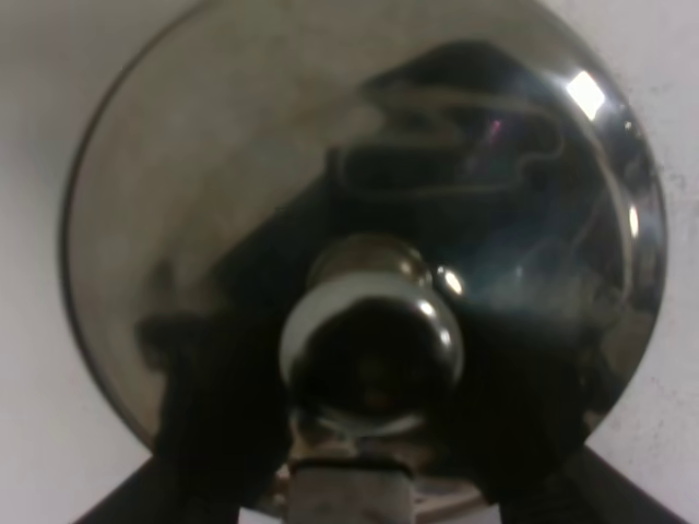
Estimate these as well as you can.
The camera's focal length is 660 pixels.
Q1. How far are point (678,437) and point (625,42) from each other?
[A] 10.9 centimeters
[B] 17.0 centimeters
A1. [A]

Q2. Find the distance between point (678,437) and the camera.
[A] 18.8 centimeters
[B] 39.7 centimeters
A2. [A]

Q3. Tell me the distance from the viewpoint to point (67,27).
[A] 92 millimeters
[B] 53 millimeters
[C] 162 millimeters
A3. [C]

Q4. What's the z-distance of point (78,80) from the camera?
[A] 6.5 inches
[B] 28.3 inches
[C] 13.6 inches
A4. [A]

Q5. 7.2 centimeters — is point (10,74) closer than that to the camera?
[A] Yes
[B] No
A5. [B]

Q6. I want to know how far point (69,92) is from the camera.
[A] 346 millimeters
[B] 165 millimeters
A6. [B]

